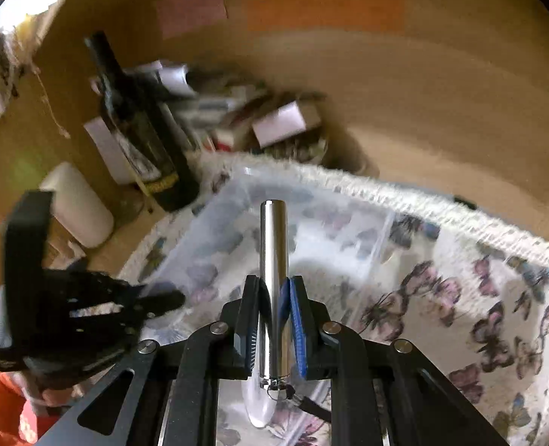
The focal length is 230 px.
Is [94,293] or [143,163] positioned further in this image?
[143,163]

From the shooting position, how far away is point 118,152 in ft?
1.071

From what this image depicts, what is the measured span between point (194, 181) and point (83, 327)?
0.274m

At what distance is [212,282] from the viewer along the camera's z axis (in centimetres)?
24.4

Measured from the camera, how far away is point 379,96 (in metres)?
0.250

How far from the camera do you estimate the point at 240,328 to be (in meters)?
0.080

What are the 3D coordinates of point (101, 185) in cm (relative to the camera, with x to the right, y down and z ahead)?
(-31.6, -7.0, 33.5)

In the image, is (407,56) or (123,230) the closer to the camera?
(407,56)

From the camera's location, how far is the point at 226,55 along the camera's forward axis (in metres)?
0.290

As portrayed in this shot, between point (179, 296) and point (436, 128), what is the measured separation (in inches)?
14.18

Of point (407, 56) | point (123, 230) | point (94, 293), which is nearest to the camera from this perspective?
point (94, 293)

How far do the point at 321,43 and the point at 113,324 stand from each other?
0.358 meters

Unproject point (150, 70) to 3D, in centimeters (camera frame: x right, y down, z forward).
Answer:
(-15.3, -19.1, 21.2)

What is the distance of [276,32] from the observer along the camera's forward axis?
9.28 inches

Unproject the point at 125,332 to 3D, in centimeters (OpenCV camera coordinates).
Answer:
(-9.7, 7.1, 11.6)

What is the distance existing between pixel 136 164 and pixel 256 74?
0.219 meters

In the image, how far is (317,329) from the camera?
8.1 cm

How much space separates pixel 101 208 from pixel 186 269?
0.692ft

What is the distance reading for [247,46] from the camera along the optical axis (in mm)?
267

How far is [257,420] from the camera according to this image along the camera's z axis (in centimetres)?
14.5

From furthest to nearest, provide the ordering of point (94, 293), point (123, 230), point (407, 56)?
point (123, 230) → point (407, 56) → point (94, 293)

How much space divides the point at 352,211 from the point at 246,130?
17.3cm

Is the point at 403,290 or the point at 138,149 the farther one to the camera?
the point at 138,149
